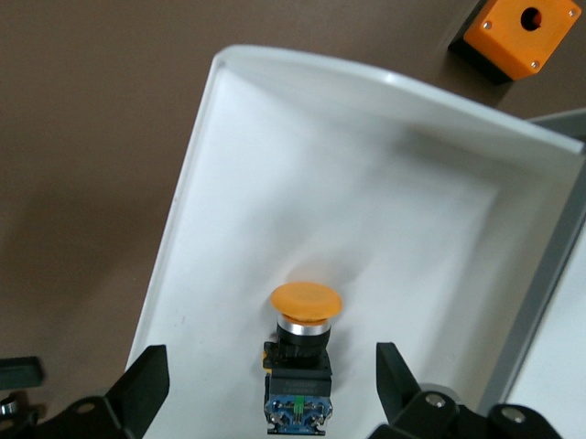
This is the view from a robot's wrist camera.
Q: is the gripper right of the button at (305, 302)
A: nope
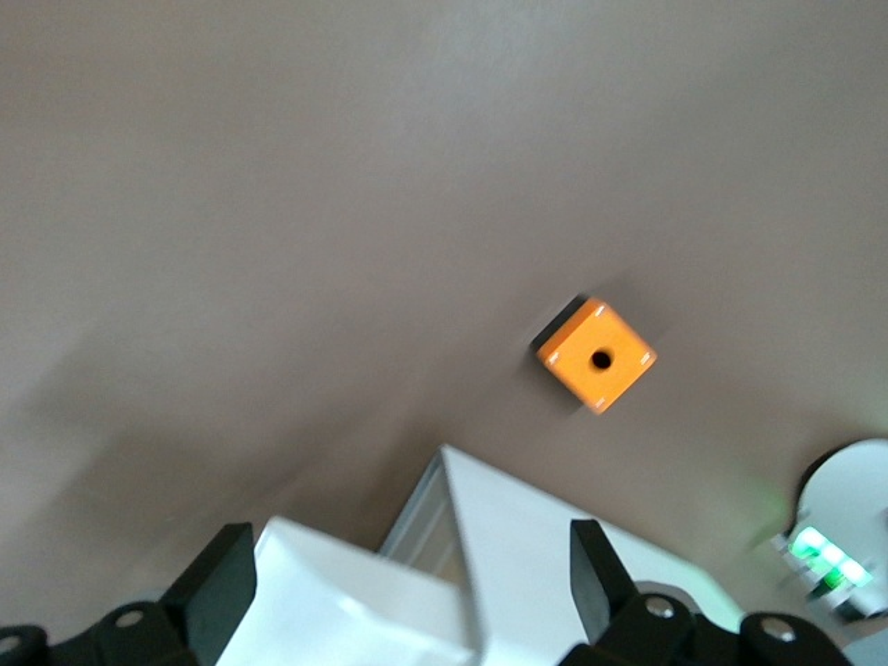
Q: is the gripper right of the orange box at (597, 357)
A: nope
